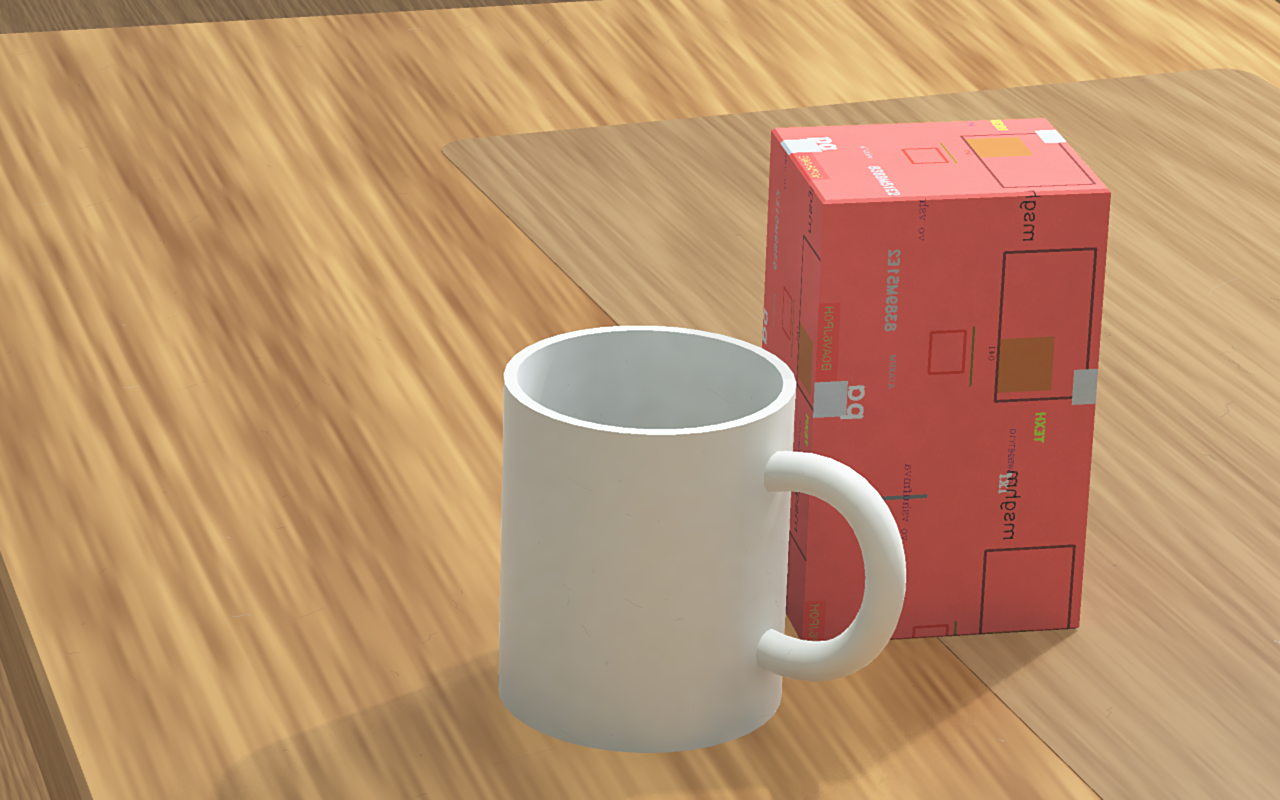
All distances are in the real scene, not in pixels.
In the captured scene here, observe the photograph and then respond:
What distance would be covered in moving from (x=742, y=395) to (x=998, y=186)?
0.083 m

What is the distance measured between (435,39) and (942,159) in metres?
0.518

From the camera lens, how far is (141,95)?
1.559 m

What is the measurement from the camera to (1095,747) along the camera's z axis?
110.3cm

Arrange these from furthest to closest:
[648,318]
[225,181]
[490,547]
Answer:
[225,181] > [648,318] > [490,547]

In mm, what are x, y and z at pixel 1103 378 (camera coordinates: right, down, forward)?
(139, -6, 1334)

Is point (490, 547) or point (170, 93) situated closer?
point (490, 547)

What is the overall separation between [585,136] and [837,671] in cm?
47.4

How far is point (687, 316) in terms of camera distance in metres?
1.372

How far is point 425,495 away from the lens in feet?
4.063

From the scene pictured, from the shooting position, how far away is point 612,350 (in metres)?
1.127

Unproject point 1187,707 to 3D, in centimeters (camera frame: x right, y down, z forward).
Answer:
(13.9, 7.8, 112.6)

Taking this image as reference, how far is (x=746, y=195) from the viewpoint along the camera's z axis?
147.8 centimetres

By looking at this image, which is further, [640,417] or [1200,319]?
[1200,319]

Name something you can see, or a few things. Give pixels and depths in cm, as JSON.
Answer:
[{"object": "mug", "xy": [665, 540], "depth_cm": 107.3}]

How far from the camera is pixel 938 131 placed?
116.0cm

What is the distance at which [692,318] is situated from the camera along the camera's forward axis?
1.371 metres

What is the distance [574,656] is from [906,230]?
5.38 inches
